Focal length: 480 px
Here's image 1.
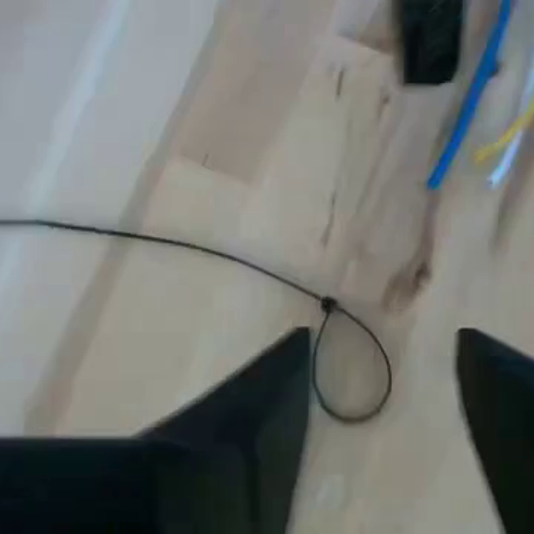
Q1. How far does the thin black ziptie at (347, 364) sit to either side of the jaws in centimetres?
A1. 0.5 cm to the left

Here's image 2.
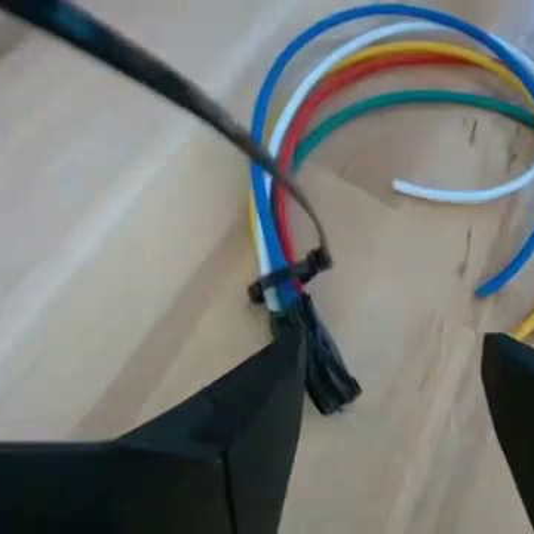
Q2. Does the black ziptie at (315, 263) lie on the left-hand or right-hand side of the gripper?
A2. left

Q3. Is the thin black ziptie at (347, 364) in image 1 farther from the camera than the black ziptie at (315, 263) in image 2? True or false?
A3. true

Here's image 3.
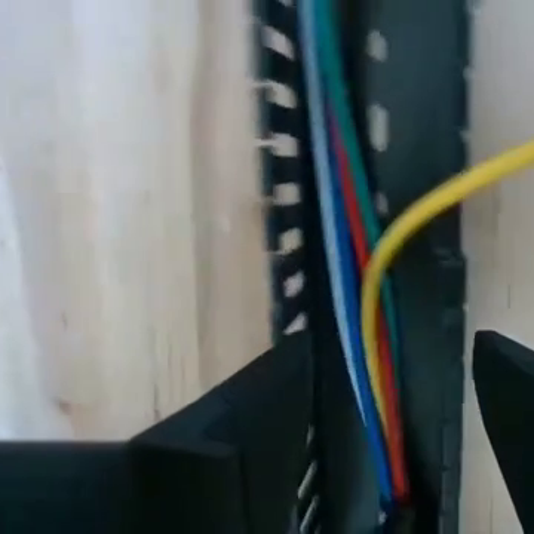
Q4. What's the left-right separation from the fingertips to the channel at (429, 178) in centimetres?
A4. 1.8 cm to the right

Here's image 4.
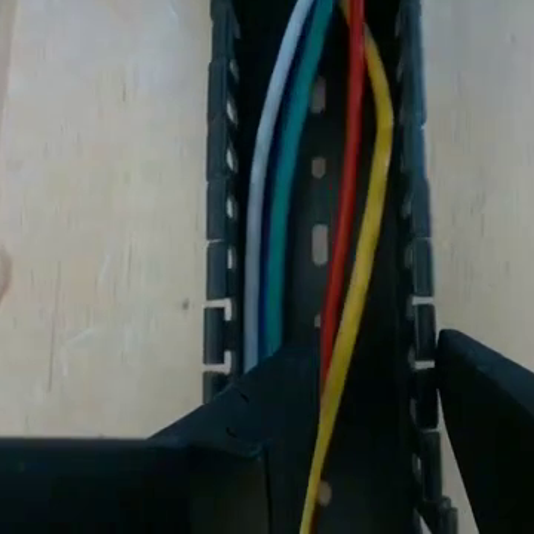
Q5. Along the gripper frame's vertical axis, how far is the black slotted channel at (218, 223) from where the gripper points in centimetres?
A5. 2.2 cm up

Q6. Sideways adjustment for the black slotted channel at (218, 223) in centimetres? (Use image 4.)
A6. 4.3 cm to the left

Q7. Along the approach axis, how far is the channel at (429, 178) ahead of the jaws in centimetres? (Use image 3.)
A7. 5.2 cm

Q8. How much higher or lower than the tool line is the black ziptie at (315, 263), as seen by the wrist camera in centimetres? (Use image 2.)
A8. 0.1 cm up

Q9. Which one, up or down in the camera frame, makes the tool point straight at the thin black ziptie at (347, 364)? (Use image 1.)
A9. down

